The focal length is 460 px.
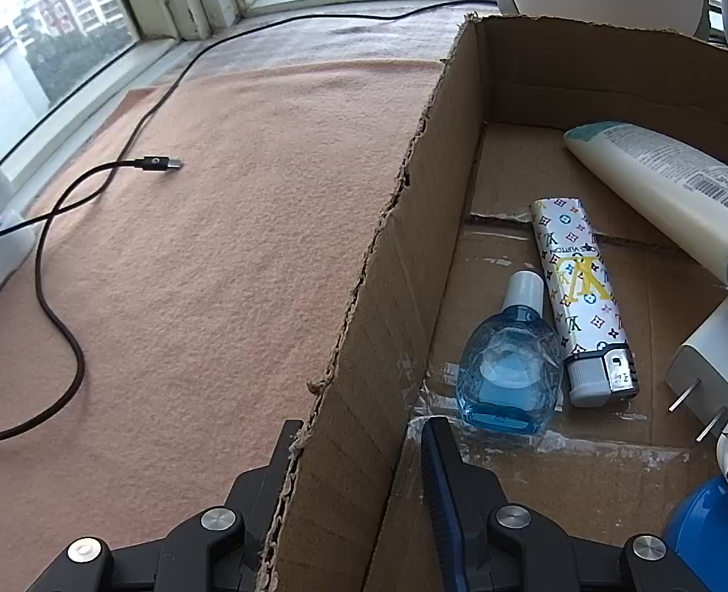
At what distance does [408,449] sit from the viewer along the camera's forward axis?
0.414 feet

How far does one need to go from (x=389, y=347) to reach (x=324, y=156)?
0.504 ft

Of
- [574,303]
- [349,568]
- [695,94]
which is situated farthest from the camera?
[695,94]

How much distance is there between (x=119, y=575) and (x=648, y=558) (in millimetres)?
95

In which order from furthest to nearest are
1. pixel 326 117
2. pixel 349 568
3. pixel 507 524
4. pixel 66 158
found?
pixel 66 158, pixel 326 117, pixel 349 568, pixel 507 524

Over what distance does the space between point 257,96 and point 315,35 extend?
128 millimetres

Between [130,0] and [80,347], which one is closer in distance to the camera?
[80,347]

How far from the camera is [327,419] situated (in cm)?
8.0

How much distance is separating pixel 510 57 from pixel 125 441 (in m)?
0.241

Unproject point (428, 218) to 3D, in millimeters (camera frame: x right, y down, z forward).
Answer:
(19, -23, 133)

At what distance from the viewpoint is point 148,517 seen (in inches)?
5.14

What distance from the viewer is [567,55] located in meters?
0.182

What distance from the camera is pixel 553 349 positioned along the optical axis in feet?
0.409

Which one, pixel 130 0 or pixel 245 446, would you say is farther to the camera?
pixel 130 0

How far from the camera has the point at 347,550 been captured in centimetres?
9.1

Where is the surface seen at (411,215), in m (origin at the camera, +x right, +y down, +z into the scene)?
(0.012, -0.021, 0.118)

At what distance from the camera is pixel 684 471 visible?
10.3 cm

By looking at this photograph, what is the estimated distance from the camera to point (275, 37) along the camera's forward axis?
392 mm

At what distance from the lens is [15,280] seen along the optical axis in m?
0.230

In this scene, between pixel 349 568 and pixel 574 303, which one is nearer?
pixel 349 568

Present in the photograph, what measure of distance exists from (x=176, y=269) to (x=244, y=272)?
38 millimetres

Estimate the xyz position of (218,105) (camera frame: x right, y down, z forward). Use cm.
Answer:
(-10.8, -14.2, 30.5)

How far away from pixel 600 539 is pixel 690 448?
4.2 centimetres
